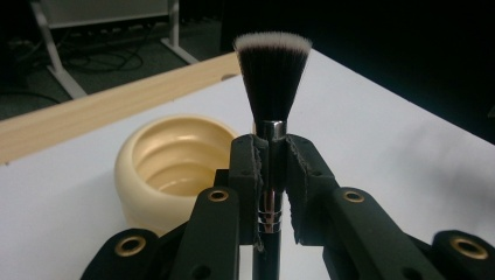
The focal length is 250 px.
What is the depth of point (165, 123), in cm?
21.0
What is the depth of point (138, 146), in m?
0.20
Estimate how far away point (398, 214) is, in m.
0.32
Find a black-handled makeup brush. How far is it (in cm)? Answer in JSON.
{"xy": [272, 51], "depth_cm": 7.5}
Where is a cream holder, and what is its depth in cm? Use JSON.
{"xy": [174, 153], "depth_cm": 24.0}
